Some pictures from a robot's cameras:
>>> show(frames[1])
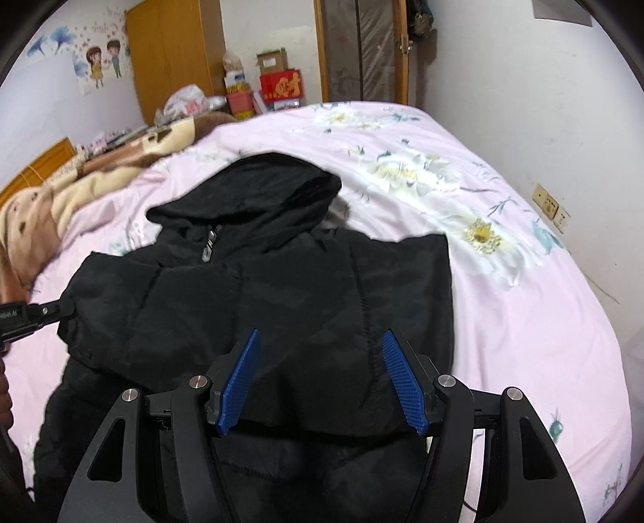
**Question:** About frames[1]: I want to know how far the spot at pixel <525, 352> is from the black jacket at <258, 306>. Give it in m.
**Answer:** 0.264 meters.

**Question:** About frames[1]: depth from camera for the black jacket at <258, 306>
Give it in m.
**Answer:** 0.226 meters.

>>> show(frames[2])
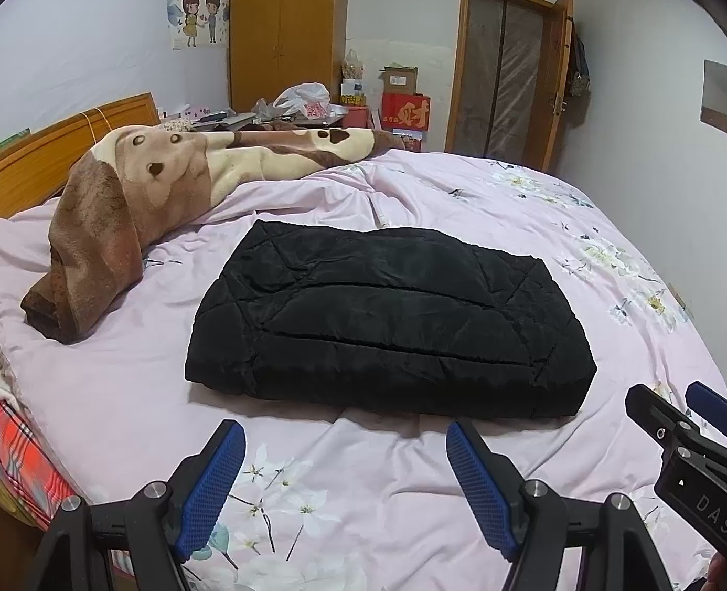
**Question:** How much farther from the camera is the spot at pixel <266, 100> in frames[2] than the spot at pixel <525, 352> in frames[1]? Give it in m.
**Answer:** 1.830 meters.

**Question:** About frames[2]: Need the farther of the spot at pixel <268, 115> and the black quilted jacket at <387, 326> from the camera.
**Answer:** The spot at pixel <268, 115>.

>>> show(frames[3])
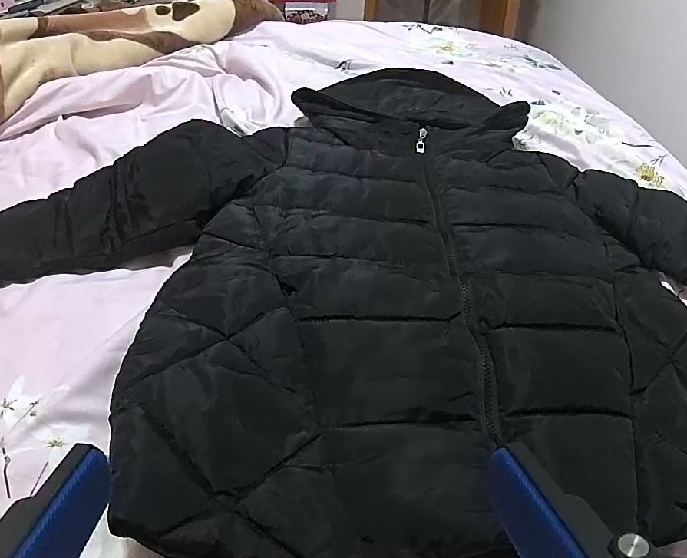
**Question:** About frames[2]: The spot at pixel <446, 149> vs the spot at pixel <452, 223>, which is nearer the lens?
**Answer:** The spot at pixel <452, 223>.

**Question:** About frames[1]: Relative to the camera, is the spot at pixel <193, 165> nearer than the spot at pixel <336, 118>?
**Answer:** Yes.

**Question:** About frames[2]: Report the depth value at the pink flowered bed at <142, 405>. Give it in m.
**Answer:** 0.321 meters.

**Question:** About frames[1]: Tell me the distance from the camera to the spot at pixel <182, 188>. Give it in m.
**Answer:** 0.491 meters.

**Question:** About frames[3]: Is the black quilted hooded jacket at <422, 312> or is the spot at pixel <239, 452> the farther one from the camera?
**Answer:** The black quilted hooded jacket at <422, 312>.

